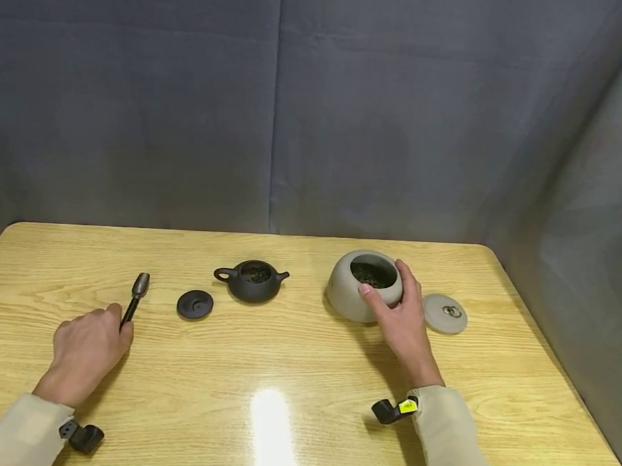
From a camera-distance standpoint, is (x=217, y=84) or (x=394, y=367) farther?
(x=394, y=367)

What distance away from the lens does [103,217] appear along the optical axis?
0.634 metres

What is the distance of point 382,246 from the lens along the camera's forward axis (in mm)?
734

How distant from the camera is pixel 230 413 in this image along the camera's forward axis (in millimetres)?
467

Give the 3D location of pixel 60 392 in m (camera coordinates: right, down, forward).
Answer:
(-0.278, 0.197, 0.367)

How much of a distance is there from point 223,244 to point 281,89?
0.333m

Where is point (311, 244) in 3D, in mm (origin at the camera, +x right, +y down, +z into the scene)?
(1, 25, 705)

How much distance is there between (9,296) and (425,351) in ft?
2.126

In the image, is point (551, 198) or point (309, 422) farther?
point (551, 198)

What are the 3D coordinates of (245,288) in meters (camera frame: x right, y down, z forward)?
(-0.111, 0.104, 0.587)

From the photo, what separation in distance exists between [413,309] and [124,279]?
47.6cm

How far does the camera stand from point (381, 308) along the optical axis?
0.514 metres

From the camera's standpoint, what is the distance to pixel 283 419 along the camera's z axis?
472 millimetres

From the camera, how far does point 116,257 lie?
61.4 centimetres

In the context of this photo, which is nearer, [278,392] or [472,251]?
[278,392]

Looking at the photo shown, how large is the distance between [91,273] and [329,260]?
16.93 inches

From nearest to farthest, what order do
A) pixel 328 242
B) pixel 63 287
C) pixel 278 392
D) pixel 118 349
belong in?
pixel 118 349
pixel 278 392
pixel 63 287
pixel 328 242

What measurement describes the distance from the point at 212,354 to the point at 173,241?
263mm

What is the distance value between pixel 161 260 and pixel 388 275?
413mm

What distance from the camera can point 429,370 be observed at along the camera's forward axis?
468 millimetres

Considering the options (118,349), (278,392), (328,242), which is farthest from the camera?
(328,242)

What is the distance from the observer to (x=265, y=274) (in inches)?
24.55

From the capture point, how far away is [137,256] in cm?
62.3
